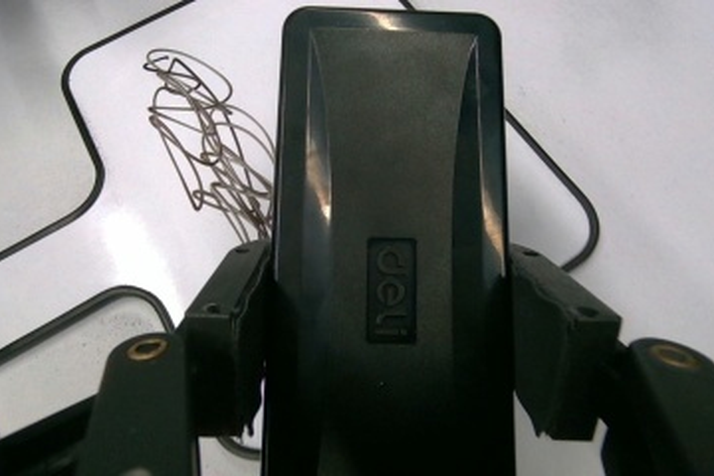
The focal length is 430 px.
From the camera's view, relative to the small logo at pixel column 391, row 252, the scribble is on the left.
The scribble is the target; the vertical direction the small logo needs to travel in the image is up.
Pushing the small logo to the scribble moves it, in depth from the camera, farther
